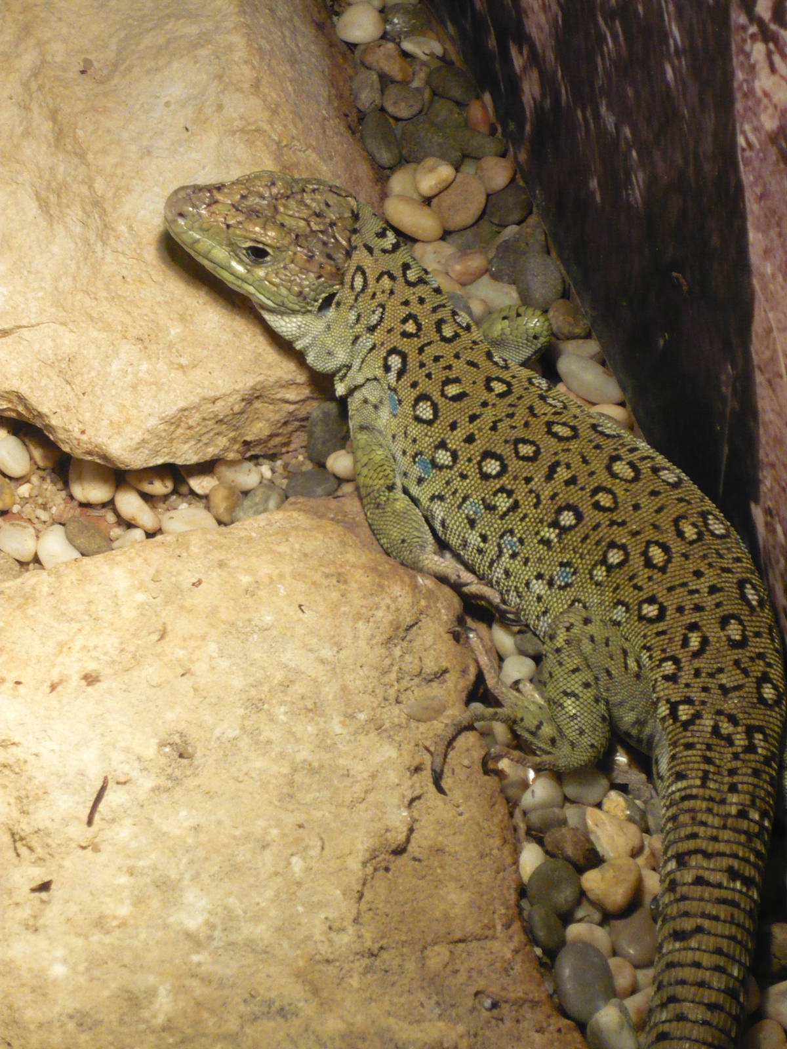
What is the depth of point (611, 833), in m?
0.81
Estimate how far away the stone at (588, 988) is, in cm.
82.0
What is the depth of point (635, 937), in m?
0.83
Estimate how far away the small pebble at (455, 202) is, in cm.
104.6
